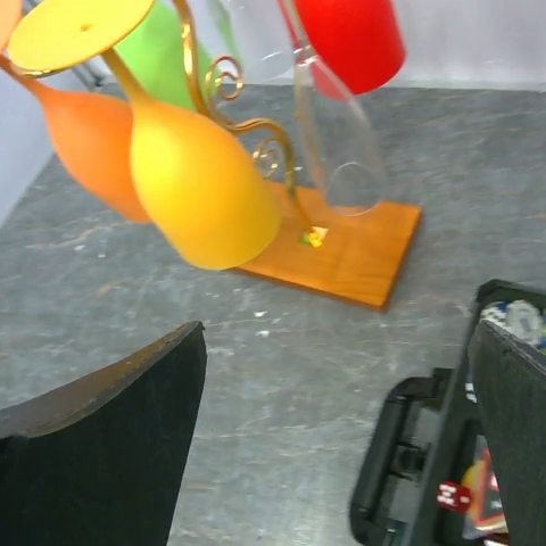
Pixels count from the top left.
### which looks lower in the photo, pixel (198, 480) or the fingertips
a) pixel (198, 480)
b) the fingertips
a) pixel (198, 480)

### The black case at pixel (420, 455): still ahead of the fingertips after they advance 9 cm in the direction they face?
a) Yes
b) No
b) No

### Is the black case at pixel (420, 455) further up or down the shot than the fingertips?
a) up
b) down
b) down

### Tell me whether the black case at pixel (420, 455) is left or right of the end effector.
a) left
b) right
b) right

